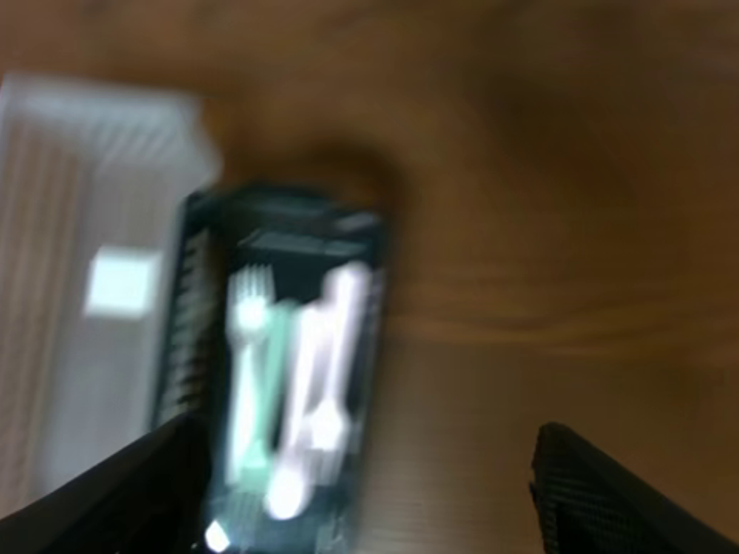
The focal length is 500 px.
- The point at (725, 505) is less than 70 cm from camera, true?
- Yes.
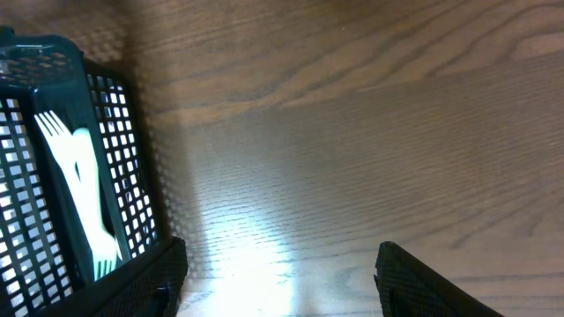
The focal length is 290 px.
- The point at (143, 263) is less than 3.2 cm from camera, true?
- No.
